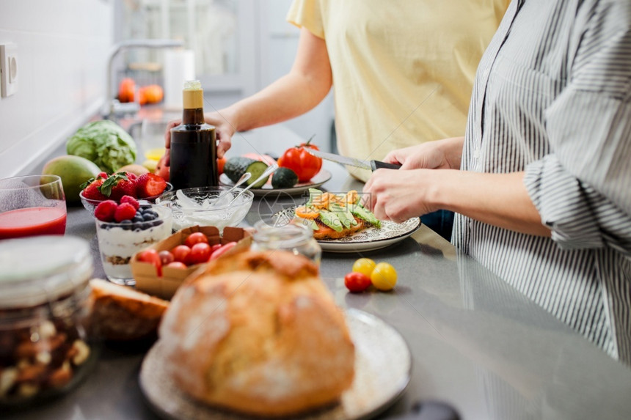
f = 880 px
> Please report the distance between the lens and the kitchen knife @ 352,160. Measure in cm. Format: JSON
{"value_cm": 163.2}
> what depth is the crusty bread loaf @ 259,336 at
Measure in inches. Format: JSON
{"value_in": 39.7}
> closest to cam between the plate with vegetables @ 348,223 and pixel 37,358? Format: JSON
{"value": "pixel 37,358"}
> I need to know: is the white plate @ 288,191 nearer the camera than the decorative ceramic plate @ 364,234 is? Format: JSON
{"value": false}
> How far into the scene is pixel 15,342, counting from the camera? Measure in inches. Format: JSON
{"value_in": 40.5}
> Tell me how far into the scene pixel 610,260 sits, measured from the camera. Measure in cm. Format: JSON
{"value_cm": 125.6}
